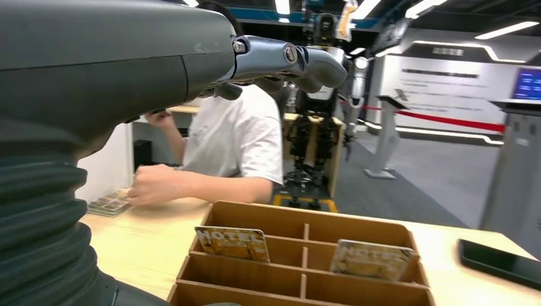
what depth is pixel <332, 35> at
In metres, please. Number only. 1.73
